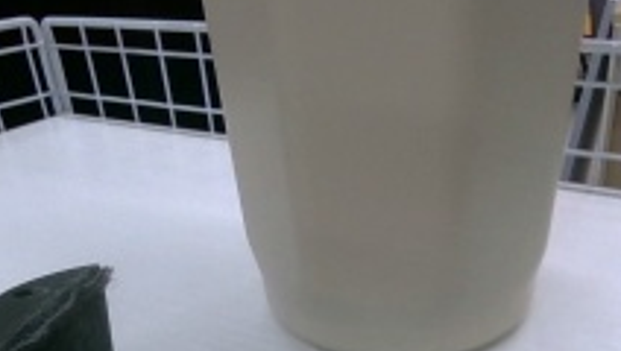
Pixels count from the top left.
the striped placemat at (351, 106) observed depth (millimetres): striped placemat not visible
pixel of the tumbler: (396, 115)
